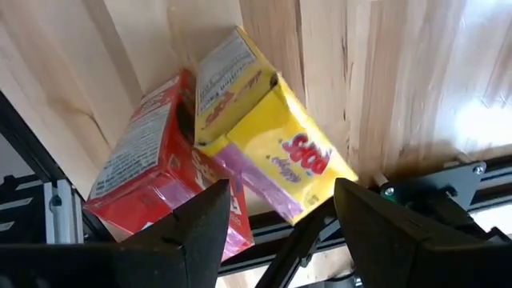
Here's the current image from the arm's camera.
Does a rightward nudge carry the red box at (152,180) toward the centre or away from the centre of the image?
Answer: toward the centre
Would nudging the camera rightward bring the red box at (152,180) closer to the middle of the view?
Answer: no
